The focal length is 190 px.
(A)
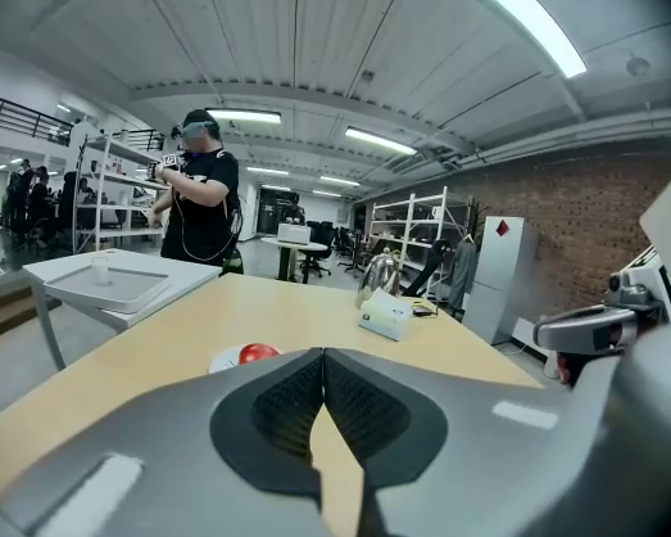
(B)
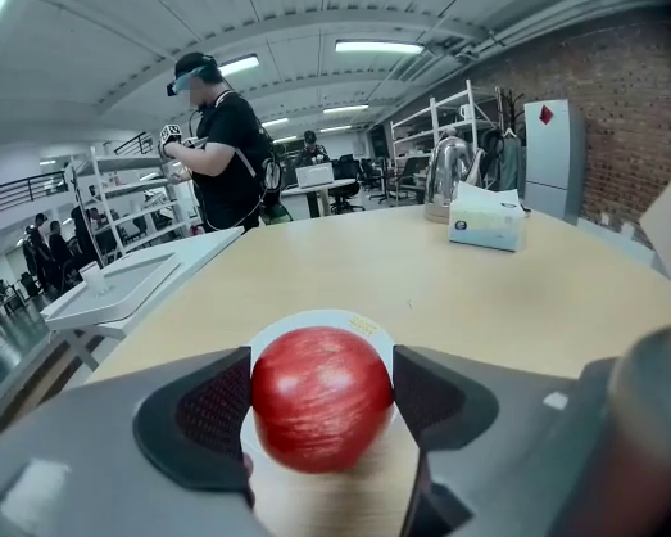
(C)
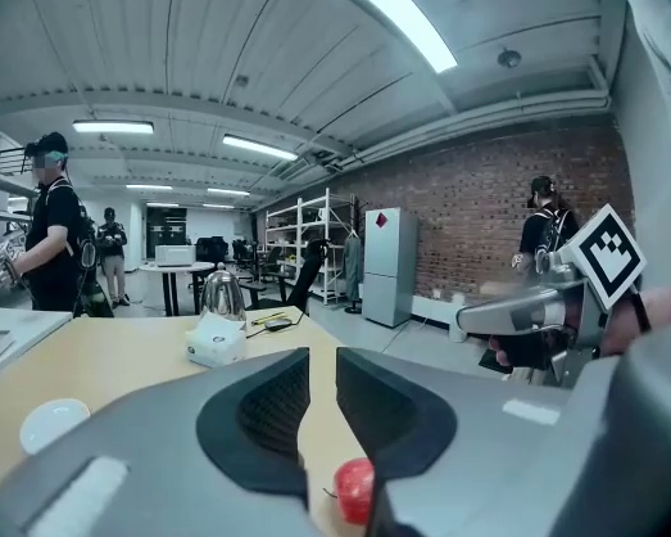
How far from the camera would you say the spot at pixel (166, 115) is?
163.8 cm

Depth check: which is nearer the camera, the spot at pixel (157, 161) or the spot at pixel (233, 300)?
The spot at pixel (233, 300)

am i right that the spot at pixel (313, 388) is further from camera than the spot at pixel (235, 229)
No

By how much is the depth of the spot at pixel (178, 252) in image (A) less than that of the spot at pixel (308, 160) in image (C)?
242.5 cm

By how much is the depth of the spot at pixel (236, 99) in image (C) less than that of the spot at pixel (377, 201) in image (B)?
276.6 cm

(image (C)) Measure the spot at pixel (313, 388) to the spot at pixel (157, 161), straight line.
466.2 cm

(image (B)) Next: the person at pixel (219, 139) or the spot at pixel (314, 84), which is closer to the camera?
The person at pixel (219, 139)

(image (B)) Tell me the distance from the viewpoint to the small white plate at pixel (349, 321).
19.9 cm

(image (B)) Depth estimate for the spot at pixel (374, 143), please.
451.8 cm

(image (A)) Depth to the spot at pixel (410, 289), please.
148.0 cm

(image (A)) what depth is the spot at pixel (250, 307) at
55.5 cm

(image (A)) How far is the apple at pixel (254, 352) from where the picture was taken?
25.7 cm

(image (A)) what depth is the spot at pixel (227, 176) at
86.8 cm

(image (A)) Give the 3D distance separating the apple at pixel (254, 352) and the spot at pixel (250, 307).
33.0 cm

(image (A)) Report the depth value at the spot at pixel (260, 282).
79.5 cm

